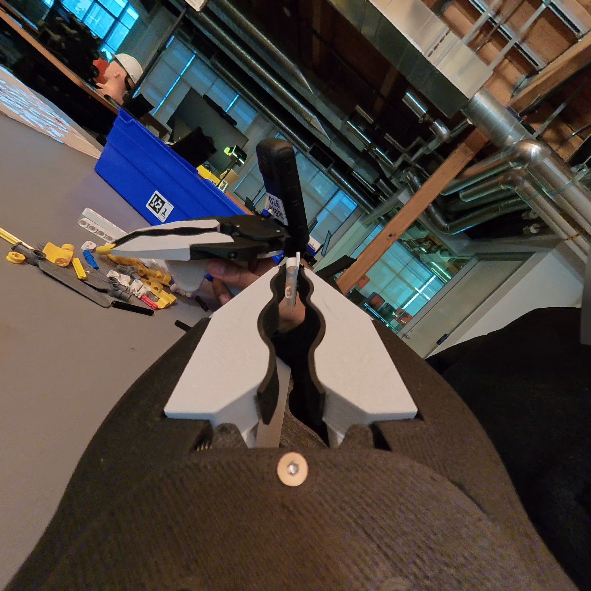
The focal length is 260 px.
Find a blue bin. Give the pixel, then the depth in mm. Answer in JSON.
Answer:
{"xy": [149, 176], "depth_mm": 382}

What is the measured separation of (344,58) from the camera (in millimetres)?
3492

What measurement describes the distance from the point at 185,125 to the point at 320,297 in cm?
398.4

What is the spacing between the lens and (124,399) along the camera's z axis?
2.66 inches

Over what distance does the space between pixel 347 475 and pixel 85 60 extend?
9.403ft

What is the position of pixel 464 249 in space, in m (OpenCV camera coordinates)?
(2.537, -0.693, 3.827)

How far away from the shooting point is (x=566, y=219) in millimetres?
2174

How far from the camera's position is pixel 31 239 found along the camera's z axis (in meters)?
0.188

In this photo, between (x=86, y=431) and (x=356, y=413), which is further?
(x=86, y=431)

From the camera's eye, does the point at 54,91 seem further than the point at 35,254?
Yes

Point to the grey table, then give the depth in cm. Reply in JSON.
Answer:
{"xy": [56, 352], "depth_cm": 13.5}

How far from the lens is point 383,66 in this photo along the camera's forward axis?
3.133 metres

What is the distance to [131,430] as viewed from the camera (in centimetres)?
6.1

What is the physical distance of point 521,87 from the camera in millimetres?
2365

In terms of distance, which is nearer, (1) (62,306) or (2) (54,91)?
(1) (62,306)

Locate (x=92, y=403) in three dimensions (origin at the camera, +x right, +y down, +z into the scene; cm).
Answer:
(-9.9, 5.3, 12.7)

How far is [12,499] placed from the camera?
86 millimetres

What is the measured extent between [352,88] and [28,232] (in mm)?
4919

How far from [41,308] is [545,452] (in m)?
0.356
